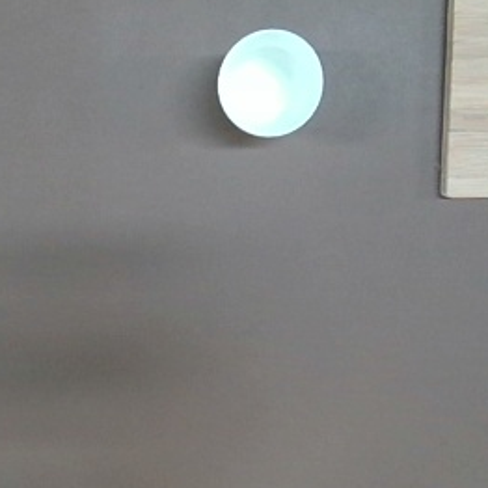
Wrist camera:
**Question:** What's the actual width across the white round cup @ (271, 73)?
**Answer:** Something like 78 mm.

